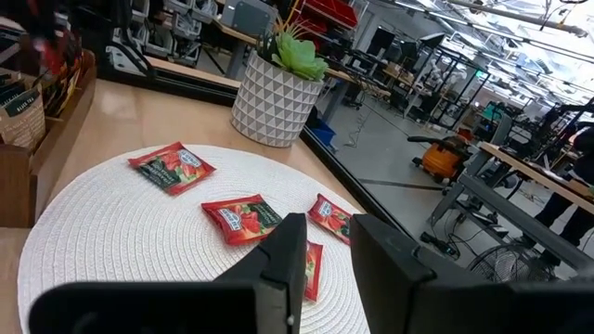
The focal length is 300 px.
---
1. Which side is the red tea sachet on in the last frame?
left
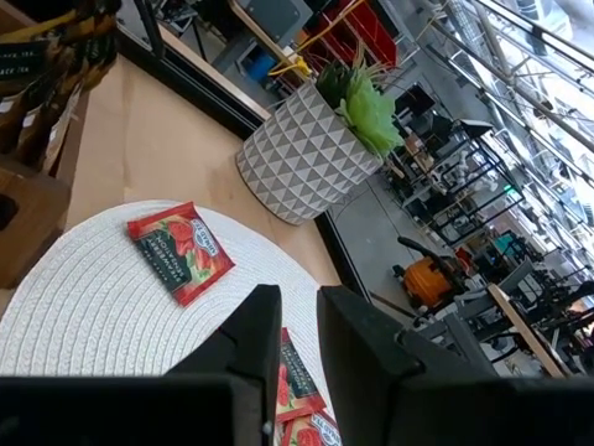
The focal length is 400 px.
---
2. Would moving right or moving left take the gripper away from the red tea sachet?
right
